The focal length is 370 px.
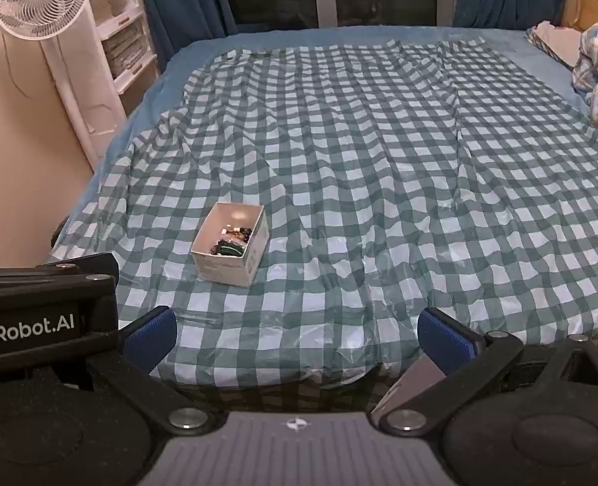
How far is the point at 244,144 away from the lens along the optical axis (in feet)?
2.70

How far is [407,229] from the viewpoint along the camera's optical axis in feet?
2.03

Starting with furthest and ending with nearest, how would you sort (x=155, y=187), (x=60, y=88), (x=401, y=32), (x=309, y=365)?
(x=401, y=32)
(x=60, y=88)
(x=155, y=187)
(x=309, y=365)

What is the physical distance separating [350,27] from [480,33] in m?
0.63

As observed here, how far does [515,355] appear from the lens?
7.6 cm

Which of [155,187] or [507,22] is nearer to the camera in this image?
[155,187]

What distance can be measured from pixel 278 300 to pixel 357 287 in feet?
0.40

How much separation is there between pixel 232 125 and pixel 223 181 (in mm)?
207

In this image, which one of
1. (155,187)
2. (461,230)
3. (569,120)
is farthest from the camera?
(569,120)

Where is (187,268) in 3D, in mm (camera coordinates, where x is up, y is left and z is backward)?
(-44, 186, -605)

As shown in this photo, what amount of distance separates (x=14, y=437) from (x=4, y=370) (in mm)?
33

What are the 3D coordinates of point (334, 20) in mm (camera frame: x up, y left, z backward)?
(1111, -177, -1619)

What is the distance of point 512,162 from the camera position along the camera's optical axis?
730 mm

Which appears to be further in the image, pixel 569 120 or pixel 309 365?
pixel 569 120

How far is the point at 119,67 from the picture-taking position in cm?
128.3

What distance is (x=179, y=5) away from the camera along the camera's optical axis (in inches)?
53.67

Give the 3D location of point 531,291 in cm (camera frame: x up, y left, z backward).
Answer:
(-8.2, -36.6, -50.2)

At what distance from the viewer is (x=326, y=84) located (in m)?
1.08

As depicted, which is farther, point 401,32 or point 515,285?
point 401,32

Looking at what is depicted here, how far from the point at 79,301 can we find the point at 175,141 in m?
0.89

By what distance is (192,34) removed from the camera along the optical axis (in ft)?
4.87

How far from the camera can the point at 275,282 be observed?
578 mm

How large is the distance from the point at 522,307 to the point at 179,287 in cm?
54.0
